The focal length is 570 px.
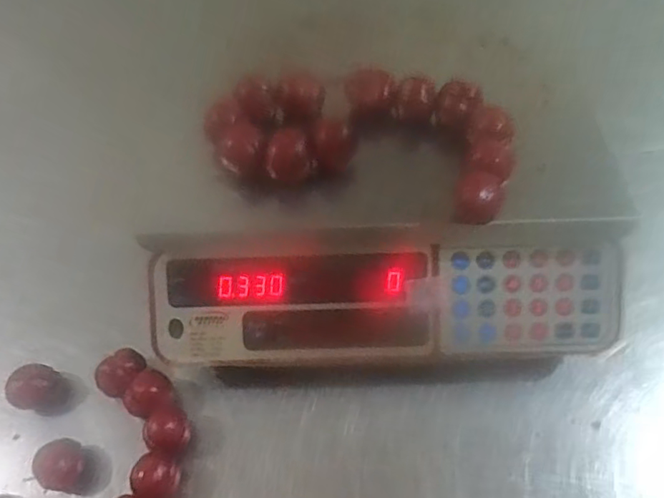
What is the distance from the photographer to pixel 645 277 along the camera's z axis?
0.49 meters

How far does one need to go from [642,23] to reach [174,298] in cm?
59.1

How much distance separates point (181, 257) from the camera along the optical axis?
42.8 cm

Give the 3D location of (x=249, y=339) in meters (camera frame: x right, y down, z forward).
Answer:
(-0.062, 0.068, 0.428)

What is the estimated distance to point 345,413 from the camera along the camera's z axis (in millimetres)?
438

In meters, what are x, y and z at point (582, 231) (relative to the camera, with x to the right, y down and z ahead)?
(0.177, -0.012, 0.397)

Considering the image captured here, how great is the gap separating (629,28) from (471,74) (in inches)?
10.64

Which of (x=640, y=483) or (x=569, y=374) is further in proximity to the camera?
(x=569, y=374)

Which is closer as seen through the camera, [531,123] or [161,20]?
[531,123]

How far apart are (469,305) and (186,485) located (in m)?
0.25

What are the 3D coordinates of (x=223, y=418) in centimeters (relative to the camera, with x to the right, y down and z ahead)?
(-8.5, 13.4, 44.6)

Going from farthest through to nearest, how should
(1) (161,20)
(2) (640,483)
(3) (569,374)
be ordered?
1. (1) (161,20)
2. (3) (569,374)
3. (2) (640,483)

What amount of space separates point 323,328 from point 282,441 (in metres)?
0.09

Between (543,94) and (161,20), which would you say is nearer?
(543,94)

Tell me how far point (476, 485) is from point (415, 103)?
288 millimetres

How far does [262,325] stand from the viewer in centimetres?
42.8

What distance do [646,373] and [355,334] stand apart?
0.768 feet

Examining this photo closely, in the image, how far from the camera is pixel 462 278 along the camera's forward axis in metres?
0.41

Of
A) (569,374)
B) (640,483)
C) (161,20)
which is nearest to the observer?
(640,483)

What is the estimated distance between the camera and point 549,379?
1.457ft

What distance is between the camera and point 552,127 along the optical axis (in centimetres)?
43.6

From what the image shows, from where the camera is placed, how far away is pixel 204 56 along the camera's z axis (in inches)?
35.43

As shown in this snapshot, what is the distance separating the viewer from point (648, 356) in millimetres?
452
